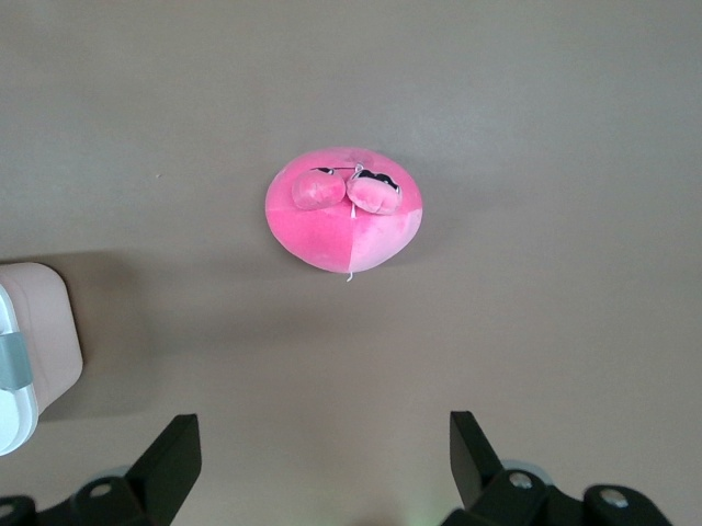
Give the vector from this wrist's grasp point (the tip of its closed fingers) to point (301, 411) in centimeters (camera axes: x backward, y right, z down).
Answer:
(-48.1, -6.9, 16.4)

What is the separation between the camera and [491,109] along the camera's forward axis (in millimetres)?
556

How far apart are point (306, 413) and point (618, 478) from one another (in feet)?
1.621

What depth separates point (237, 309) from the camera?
617mm

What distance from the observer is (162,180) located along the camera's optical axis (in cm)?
58.5

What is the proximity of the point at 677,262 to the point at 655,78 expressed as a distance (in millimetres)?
250

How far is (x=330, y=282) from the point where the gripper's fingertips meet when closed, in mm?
444

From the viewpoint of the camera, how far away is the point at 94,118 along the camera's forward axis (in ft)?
1.876

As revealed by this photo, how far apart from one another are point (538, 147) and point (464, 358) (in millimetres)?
312

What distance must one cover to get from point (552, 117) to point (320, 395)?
506 millimetres

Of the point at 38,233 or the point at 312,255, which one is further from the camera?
the point at 38,233

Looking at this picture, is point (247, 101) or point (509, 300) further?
point (509, 300)

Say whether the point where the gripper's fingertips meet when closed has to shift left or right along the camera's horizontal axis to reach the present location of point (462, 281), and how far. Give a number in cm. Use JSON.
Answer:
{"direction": "right", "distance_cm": 16.4}

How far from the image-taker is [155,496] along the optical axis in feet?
0.399

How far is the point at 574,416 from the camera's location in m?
0.635

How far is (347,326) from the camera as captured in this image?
0.618m

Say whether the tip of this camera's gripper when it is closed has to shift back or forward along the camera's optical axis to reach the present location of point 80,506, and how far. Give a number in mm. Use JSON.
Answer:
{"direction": "back", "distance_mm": 64}

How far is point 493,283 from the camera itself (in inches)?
23.62

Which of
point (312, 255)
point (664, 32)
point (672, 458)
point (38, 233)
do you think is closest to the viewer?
point (312, 255)

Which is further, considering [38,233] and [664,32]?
[38,233]

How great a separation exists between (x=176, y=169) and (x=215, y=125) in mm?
82

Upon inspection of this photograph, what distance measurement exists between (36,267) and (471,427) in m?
0.651

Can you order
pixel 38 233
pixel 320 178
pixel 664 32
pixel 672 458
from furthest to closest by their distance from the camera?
pixel 672 458
pixel 38 233
pixel 664 32
pixel 320 178

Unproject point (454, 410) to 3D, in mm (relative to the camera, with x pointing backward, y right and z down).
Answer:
(-638, 152, 220)

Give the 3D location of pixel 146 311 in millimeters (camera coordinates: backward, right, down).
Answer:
(-622, -305, 69)

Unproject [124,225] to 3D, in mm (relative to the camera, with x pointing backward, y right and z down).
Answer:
(-598, -325, -56)

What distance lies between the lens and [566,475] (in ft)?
2.146
